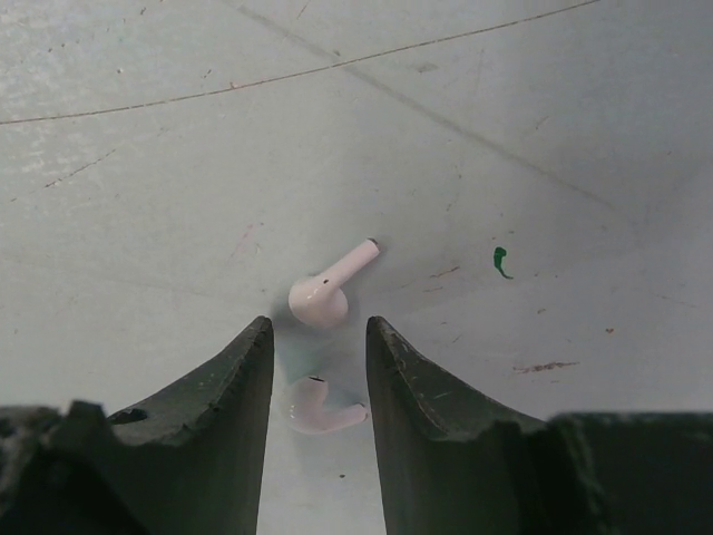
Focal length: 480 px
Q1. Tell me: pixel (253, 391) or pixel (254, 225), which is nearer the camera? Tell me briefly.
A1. Pixel (253, 391) is nearer.

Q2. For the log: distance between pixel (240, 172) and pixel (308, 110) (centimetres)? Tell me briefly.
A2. I'd say 2.5 centimeters.

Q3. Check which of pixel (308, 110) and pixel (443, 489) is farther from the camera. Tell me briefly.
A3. Pixel (308, 110) is the farther one.

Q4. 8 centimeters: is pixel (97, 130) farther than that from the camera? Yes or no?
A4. yes

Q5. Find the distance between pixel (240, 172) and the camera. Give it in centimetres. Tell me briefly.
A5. 13.3 centimeters from the camera.

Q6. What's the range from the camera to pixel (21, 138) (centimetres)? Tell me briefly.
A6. It's about 12.0 centimeters away.

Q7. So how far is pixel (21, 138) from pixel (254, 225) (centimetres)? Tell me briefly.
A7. It comes to 6.6 centimeters.

